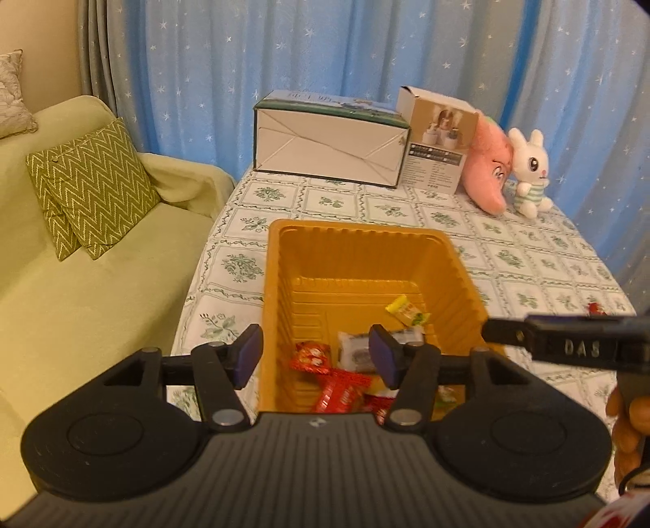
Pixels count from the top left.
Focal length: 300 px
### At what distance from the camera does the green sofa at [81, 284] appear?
65 cm

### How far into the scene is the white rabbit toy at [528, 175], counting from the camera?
48 cm

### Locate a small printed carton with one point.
[437, 146]

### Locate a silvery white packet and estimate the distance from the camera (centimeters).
[354, 351], 26 cm

